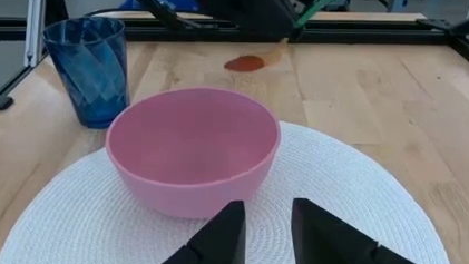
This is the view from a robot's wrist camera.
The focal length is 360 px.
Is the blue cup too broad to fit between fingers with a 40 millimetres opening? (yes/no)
Yes.
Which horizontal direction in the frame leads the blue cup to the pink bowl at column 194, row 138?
right
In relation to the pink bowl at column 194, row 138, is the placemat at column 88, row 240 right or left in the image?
left
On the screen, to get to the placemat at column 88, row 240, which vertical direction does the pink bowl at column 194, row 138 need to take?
down
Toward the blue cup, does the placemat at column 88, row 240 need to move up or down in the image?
up
